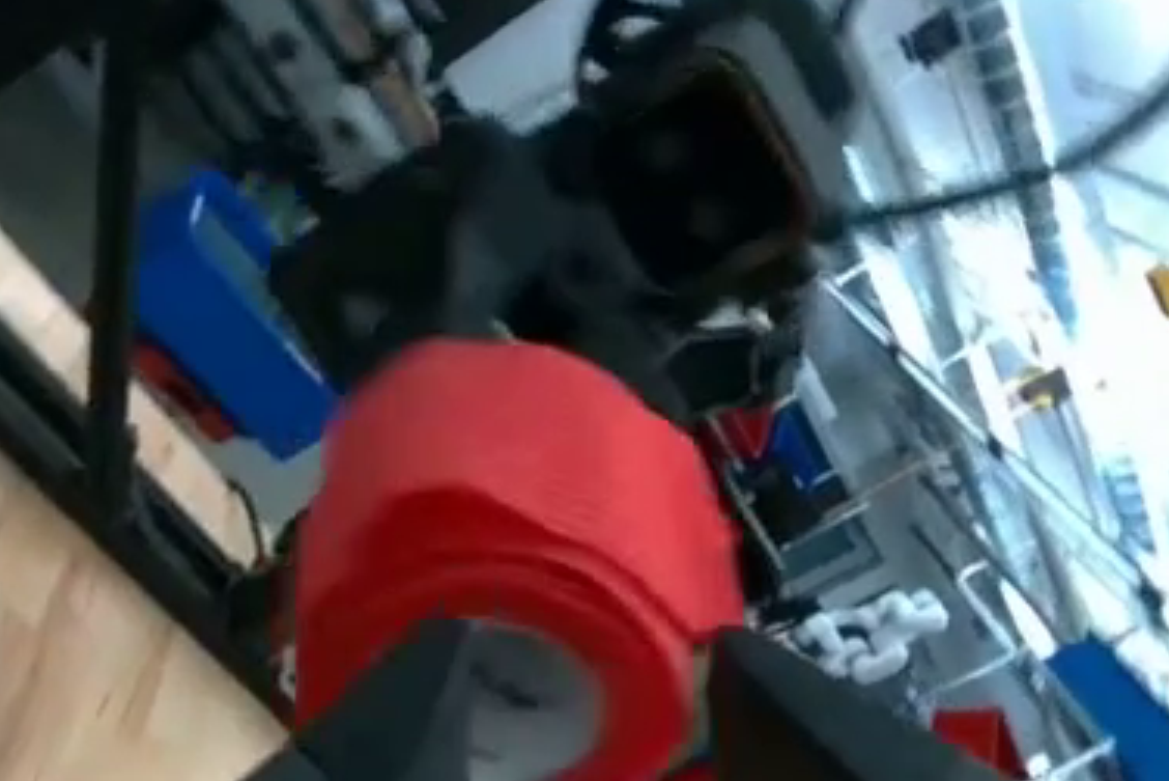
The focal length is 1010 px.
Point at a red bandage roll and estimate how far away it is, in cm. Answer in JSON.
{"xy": [511, 511], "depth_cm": 12.3}
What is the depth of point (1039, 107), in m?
3.812
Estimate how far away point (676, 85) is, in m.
0.211
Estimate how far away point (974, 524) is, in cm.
507.1
